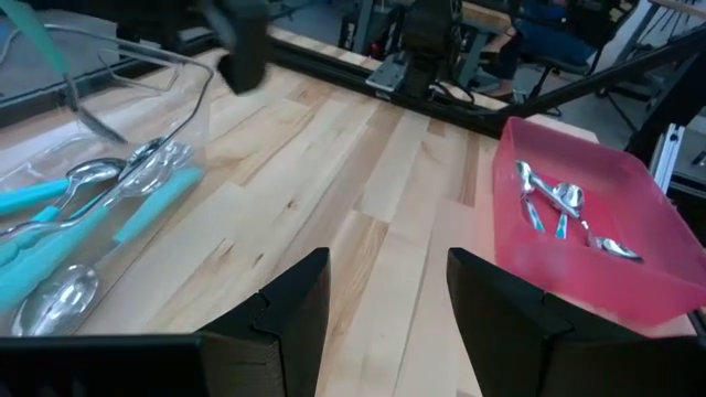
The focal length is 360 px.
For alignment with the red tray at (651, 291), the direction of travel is right.
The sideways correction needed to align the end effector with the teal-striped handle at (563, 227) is 24cm right.
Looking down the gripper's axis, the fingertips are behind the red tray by 17cm.
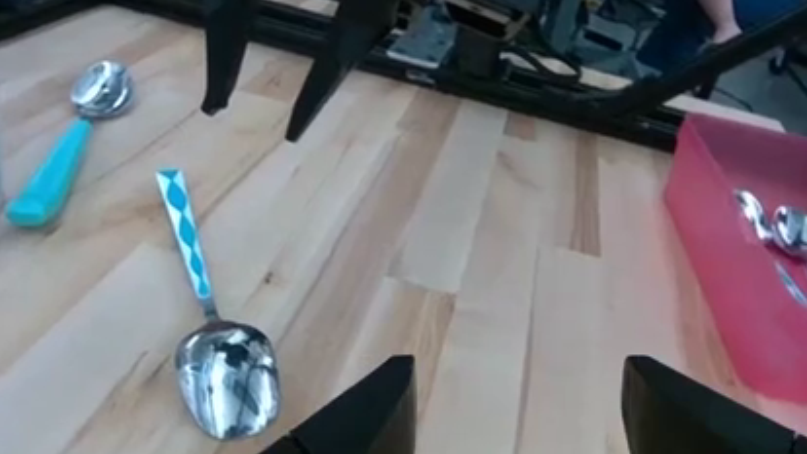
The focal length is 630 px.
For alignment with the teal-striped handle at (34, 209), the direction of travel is left.
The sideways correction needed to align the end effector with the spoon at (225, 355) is 12cm left.
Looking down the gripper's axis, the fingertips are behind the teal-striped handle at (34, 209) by 22cm.
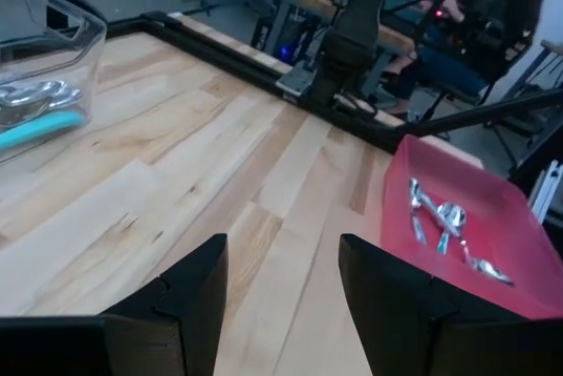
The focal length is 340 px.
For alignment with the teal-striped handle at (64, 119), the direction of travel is left.
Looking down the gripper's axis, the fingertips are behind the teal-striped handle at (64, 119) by 27cm.
